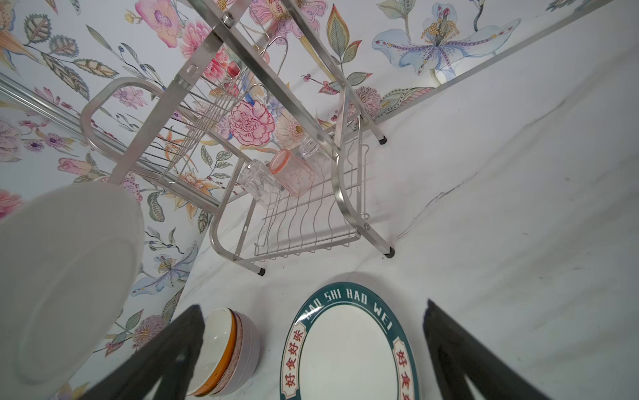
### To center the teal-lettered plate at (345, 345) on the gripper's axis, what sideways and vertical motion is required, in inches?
right 1.9 / down 9.0

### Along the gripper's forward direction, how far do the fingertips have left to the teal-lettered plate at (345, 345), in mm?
120

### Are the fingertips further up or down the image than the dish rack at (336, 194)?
Down

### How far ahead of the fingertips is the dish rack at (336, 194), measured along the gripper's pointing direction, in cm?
18.0

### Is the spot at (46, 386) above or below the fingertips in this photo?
Below

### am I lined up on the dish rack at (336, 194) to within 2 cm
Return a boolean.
False

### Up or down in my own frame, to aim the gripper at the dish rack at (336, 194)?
down

